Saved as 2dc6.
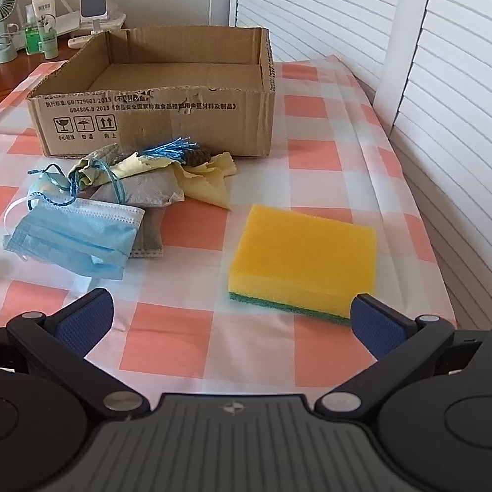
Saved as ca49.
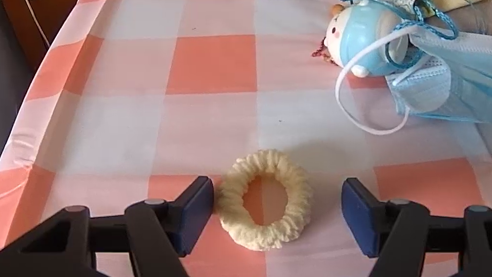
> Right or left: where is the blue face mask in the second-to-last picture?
Left.
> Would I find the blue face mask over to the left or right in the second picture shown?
Right.
